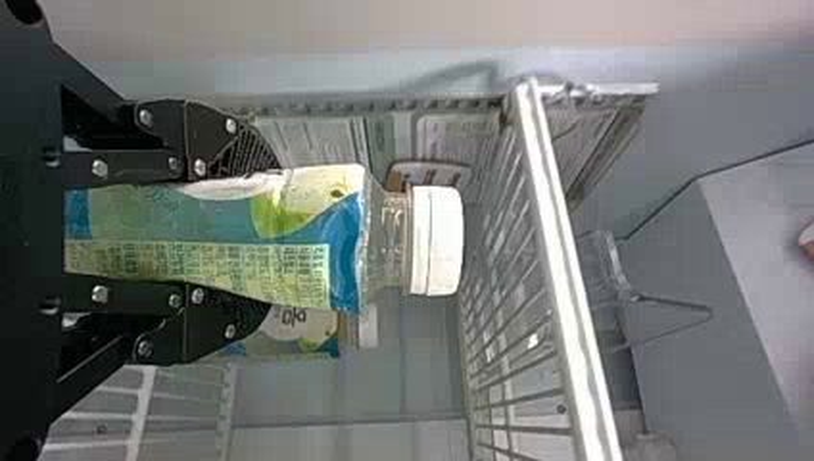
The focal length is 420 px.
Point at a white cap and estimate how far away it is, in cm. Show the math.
Location: (436, 216)
Opposite edges: (435, 295), (437, 187)
Apparent span = √((437 − 435)² + (295 − 187)²) = 108 px
Real span ≈ 3.9 cm
Depth = focal length × real span / apparent span = 420 × 3.9 / 108 = 15.2 cm
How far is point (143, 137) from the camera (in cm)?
12.3
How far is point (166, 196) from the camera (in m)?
0.138
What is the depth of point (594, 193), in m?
0.397
